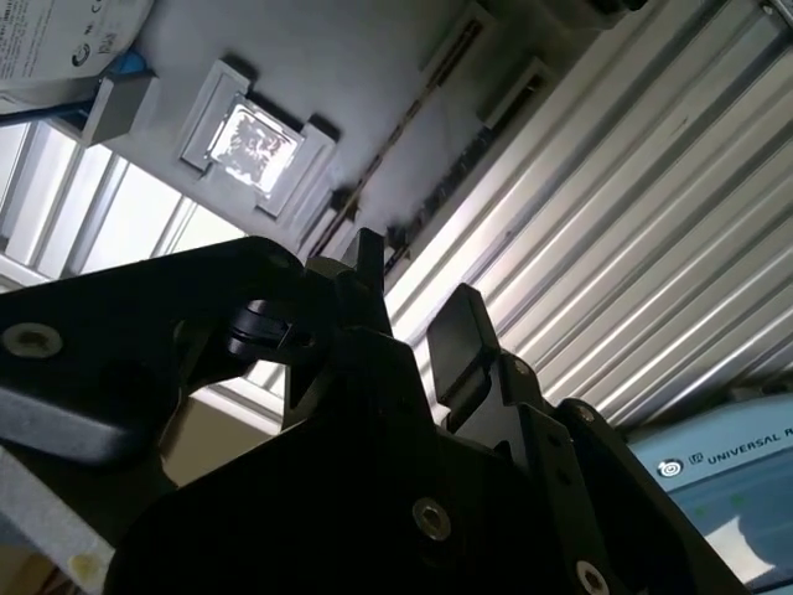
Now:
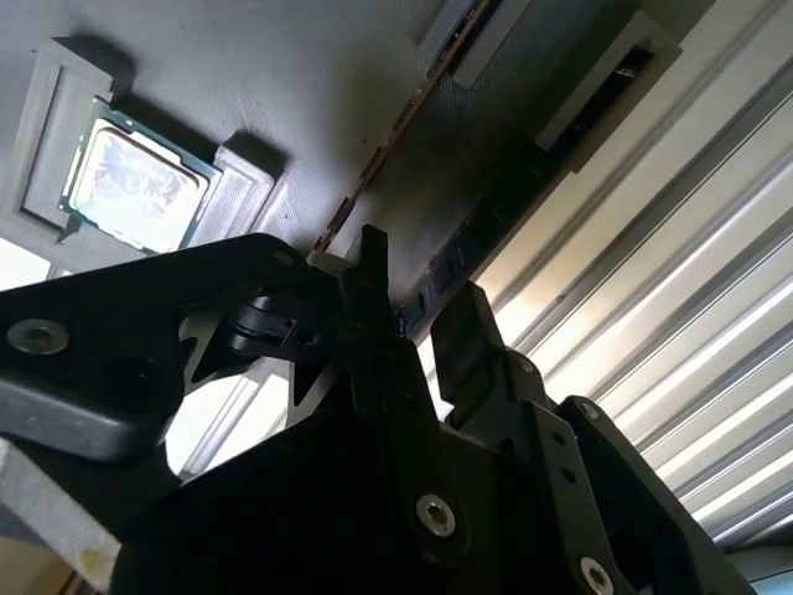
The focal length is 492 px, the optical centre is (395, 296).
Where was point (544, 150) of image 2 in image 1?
[489, 129]
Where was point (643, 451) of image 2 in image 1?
[566, 346]
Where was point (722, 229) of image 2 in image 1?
[604, 186]
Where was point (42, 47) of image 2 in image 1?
[215, 62]
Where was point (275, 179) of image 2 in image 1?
[336, 142]
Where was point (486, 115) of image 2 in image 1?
[458, 110]
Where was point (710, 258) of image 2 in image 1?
[598, 205]
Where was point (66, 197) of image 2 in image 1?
[209, 151]
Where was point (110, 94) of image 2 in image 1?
[246, 90]
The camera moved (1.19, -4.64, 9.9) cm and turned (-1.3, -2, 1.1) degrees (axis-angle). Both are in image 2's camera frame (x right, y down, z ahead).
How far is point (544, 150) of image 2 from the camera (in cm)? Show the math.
In image 1: (489, 129)
Lens distortion: small
Corrected for the turn = (489, 129) rotated by (1.3, 2, -1.1) degrees = (504, 113)
Parallax in x = 504 − 544 = -40 px
Pixels from centre = 504 − 395 = 109 px
Depth = (focal length × move right − pixels from centre × move ahead) / parallax = (492 × 1.19 − 109 × 9.9) / (-40) = (585.48 − 1079.1) / (-40) = -493.62 / (-40) = 12.3 cm
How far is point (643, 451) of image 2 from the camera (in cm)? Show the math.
In image 1: (566, 346)
Lens distortion: small
Corrected for the turn = (566, 346) rotated by (1.3, 2, -1.1) degrees = (586, 332)
Parallax in y = 332 − 451 = -119 px
Pixels from centre = 332 − 296 = 36 px
Depth = (focal length × move down − pixels from centre × move ahead) / parallax = (492 × (-4.64) − 36 × 9.9) / (-119) = (-2282.88 − 356.4) / (-119) = -2639.28 / (-119) = 22.2 cm
